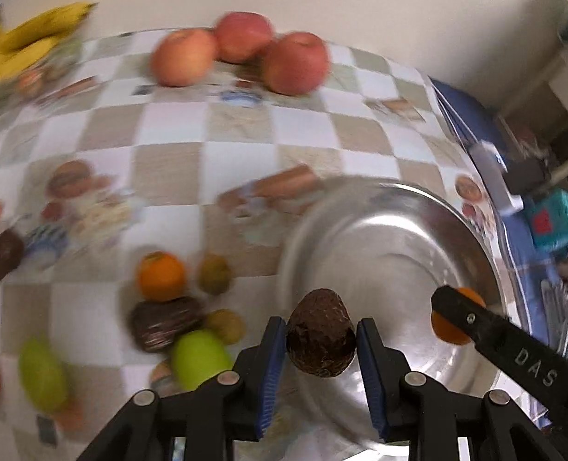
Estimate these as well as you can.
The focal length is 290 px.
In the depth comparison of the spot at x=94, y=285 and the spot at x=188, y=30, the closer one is the spot at x=94, y=285.
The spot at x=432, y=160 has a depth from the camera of 0.305 metres.
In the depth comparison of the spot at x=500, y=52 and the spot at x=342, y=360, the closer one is the spot at x=342, y=360.
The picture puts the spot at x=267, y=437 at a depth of 0.160 metres.
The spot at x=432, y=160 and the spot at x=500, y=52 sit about 0.368 metres from each other.
